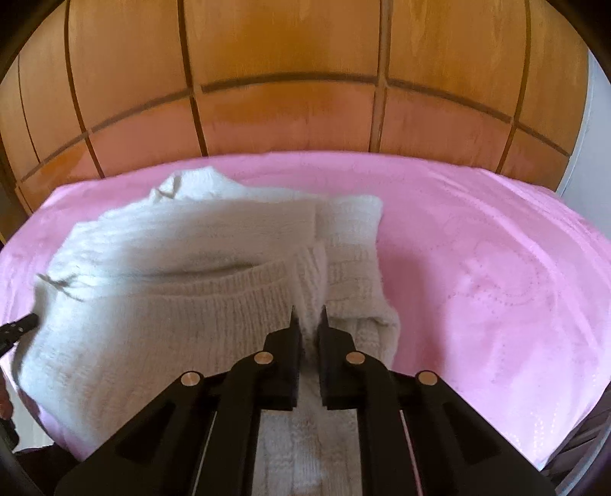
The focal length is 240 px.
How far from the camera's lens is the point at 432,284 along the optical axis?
0.218 metres

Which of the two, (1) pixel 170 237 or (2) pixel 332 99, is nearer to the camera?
(1) pixel 170 237

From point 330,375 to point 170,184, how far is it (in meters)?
0.350

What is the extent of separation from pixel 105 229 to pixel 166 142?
311mm

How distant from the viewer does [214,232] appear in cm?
22.8

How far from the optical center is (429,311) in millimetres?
196

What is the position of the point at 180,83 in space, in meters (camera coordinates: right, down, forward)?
(-0.266, -0.363, 0.355)

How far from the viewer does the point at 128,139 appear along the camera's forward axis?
0.432m

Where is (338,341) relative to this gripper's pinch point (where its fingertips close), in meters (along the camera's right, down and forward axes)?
(0.013, 0.001, -0.035)

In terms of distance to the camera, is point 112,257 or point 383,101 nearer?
point 112,257

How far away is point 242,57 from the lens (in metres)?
0.330

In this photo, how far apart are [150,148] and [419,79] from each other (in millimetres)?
639

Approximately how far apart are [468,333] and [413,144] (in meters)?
0.437

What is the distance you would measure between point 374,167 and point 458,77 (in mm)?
302

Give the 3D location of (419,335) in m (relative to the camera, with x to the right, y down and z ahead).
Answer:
(0.100, 0.072, 0.181)

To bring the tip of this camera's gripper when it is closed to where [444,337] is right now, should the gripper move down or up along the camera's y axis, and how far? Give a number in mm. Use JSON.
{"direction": "down", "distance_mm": 39}

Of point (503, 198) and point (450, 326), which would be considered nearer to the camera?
point (450, 326)

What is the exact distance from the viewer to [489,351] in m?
0.154

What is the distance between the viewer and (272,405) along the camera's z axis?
6.8cm

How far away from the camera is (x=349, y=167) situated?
1.341ft

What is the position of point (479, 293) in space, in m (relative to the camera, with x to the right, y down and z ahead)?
(0.187, 0.044, 0.202)

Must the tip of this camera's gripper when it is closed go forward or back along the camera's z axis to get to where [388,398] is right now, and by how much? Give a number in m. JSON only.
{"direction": "back", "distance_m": 0.070}

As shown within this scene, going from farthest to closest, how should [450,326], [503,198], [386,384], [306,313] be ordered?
[503,198] → [450,326] → [306,313] → [386,384]

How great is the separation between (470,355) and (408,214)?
0.207 m

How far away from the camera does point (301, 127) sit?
1.464ft

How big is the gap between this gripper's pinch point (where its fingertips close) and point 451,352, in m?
0.140

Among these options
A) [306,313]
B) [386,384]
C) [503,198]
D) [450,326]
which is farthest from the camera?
[503,198]
